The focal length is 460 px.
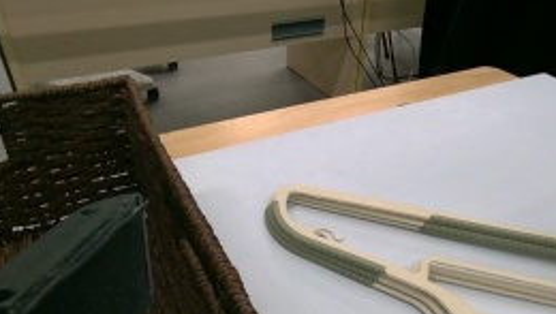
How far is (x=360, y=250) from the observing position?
0.36m

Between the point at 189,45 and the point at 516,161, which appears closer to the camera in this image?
the point at 516,161

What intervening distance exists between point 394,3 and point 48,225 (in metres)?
1.65

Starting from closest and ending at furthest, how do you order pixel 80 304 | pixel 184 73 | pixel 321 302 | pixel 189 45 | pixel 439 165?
pixel 80 304
pixel 321 302
pixel 439 165
pixel 189 45
pixel 184 73

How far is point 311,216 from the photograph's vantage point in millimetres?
404

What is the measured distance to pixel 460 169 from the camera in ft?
1.53

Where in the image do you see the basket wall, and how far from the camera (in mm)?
[180,206], 223 mm

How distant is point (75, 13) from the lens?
135.1 centimetres

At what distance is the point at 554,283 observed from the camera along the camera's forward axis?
1.096ft

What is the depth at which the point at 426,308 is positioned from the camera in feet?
1.02

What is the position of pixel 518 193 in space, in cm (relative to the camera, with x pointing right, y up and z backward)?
(23.5, -3.5, -43.3)

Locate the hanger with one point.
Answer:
(415,270)

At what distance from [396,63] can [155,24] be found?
1088 mm

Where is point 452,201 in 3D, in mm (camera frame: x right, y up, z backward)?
(164, -42, -422)

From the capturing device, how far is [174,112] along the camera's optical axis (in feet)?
6.23

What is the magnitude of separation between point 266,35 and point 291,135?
1169mm

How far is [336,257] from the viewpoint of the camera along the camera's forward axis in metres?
0.35

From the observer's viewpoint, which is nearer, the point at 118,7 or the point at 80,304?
the point at 80,304

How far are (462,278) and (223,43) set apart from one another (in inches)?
53.60
